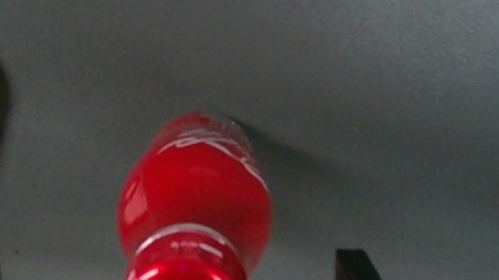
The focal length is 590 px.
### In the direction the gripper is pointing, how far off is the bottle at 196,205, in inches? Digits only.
0.4

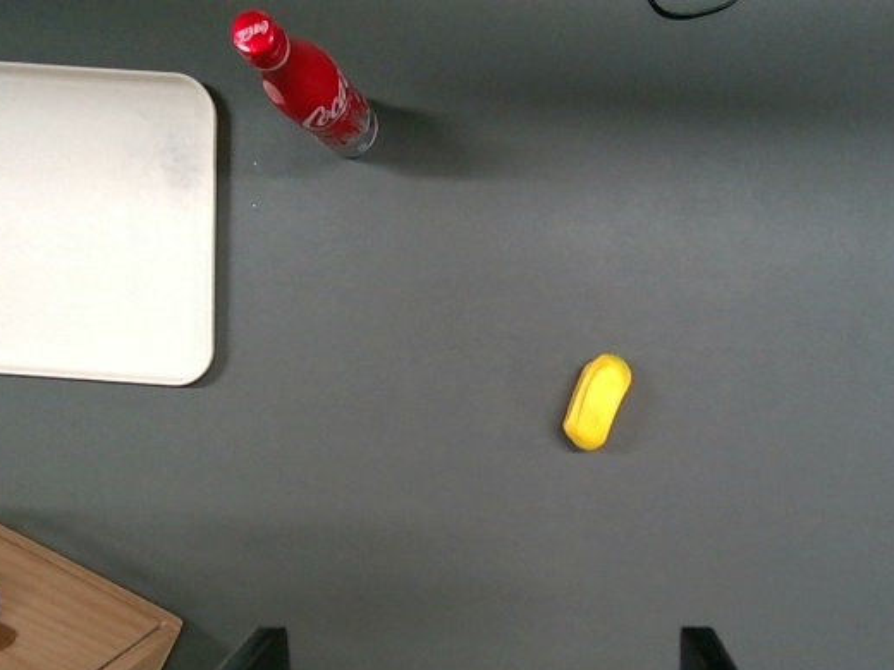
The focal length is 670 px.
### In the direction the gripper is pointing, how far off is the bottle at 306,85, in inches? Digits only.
12.3

